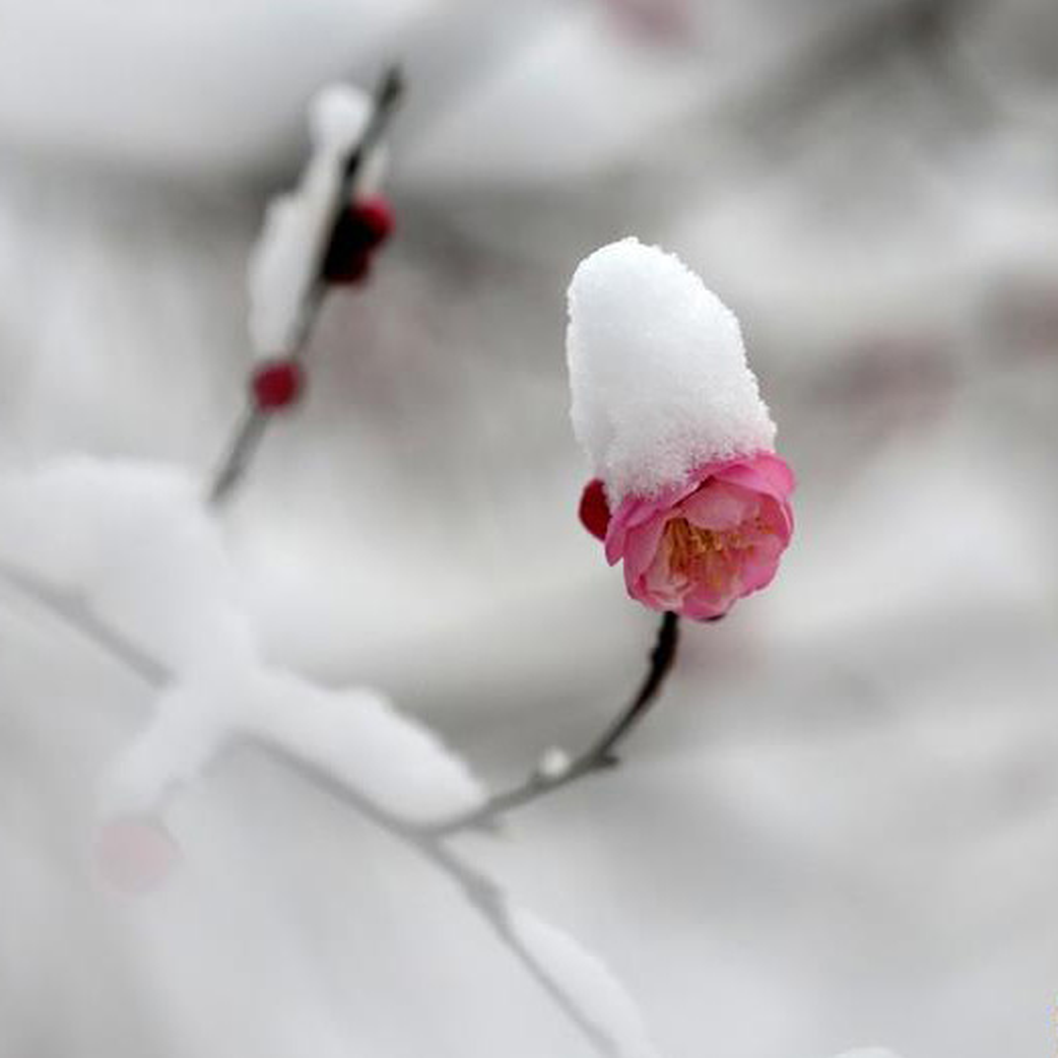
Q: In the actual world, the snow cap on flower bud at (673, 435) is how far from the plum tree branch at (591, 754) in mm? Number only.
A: 41
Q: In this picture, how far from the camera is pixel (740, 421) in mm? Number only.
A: 204
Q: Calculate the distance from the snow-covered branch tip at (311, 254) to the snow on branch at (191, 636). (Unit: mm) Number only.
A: 59
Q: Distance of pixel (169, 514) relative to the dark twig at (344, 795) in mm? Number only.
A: 52
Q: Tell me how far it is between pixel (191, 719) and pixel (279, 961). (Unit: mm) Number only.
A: 113
